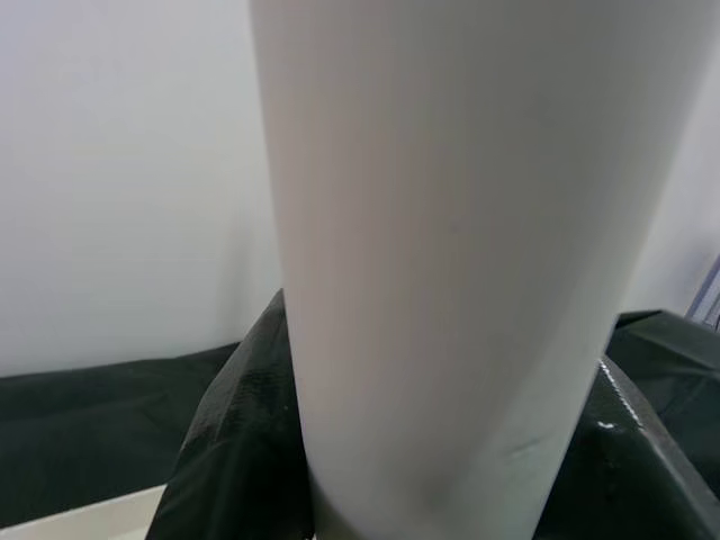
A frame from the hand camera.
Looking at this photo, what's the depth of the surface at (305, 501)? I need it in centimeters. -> around 6.3 cm
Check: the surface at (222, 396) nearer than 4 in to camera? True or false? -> true
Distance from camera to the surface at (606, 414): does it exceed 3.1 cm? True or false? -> true
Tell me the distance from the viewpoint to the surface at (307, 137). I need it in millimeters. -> around 55 mm
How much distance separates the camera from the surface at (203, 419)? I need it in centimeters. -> around 6.1 cm
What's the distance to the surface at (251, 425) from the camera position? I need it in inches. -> around 2.3 in
